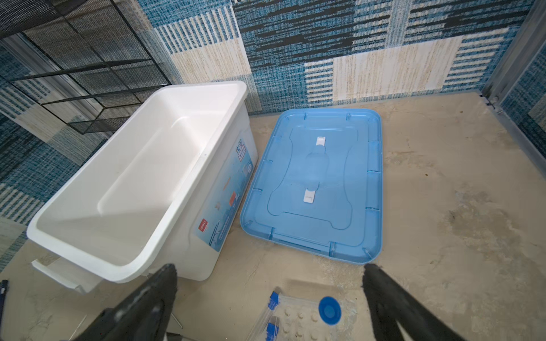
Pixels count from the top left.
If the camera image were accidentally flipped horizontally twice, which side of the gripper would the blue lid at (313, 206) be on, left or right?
right
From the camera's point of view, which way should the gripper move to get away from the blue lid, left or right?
left
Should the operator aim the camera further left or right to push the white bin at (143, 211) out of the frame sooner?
right
